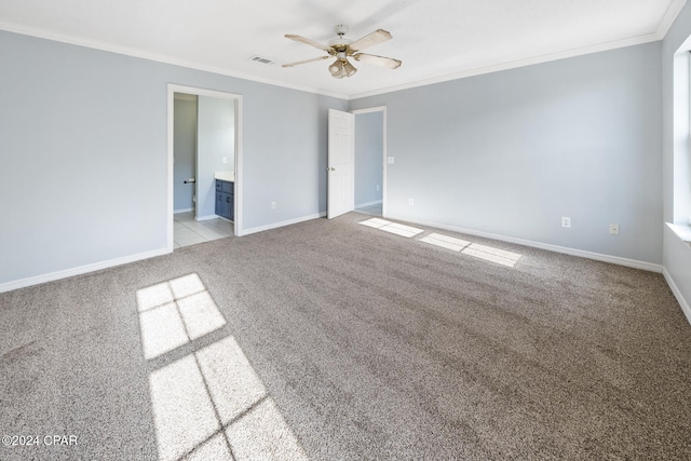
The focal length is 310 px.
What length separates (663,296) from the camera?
276cm

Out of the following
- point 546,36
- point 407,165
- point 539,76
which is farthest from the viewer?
point 407,165

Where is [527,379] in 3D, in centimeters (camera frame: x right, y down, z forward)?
(101, 83, 173)

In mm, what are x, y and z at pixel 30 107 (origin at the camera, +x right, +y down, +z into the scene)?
(-3002, -1174, 2961)

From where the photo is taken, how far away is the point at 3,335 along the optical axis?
2164mm

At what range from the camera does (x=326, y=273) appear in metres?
3.34

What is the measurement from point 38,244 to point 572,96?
6048mm

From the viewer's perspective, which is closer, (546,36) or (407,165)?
(546,36)

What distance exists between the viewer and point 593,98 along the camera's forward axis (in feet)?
11.6

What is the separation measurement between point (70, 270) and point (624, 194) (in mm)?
6081

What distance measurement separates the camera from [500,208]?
449 cm

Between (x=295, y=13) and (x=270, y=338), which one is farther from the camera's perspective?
(x=295, y=13)

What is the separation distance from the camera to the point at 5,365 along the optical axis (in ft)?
6.02

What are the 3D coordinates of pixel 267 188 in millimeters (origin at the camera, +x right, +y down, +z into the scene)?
(-1307, -703, 5184)

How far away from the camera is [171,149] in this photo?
13.0 feet

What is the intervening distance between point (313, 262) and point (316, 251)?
457 millimetres

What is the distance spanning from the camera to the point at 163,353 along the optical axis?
6.48ft

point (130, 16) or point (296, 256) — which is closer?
point (130, 16)

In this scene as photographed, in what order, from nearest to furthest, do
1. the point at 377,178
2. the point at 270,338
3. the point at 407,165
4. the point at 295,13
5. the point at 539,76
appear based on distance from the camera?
1. the point at 270,338
2. the point at 295,13
3. the point at 539,76
4. the point at 407,165
5. the point at 377,178

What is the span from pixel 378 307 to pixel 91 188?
10.9ft

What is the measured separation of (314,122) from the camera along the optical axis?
228 inches

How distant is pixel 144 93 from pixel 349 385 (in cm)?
397

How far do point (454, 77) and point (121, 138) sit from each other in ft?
14.9
